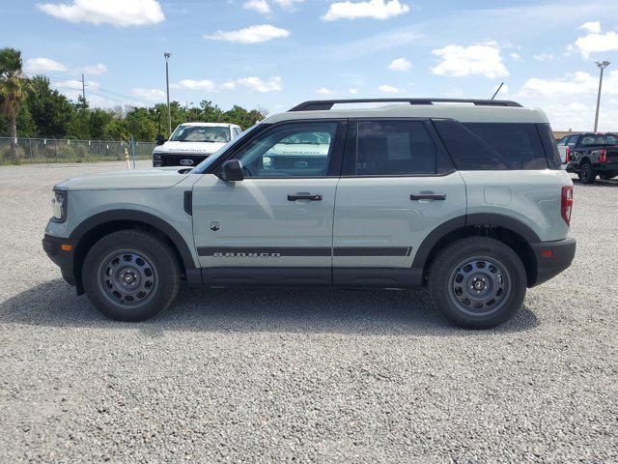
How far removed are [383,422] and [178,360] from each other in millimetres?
1627

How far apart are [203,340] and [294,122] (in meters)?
2.00

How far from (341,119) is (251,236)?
128 centimetres

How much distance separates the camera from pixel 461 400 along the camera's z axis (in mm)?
3297

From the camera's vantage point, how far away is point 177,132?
14.4 metres

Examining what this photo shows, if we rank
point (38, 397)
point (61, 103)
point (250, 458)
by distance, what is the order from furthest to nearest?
1. point (61, 103)
2. point (38, 397)
3. point (250, 458)

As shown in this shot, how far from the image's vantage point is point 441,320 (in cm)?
482

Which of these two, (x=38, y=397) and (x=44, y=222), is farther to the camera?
(x=44, y=222)

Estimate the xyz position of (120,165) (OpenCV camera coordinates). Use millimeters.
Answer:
(-12188, -4270, 34500)

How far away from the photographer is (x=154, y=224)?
458 centimetres

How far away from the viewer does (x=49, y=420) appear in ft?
9.95

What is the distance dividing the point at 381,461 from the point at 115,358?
2180mm

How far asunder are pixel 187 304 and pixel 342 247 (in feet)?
5.67

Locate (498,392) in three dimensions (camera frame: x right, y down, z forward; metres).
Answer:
(1.21, 1.02, 3.40)

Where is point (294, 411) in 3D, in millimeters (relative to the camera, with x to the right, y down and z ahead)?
(-88, 1057, 3154)

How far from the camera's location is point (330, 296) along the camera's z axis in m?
5.51

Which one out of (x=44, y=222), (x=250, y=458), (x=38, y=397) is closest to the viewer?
(x=250, y=458)

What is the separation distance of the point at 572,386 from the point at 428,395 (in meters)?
0.99

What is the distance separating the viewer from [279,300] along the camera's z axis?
17.6ft

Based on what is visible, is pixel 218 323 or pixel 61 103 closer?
pixel 218 323

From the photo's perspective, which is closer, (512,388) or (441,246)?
(512,388)

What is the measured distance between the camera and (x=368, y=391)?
134 inches

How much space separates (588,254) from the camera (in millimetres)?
7547
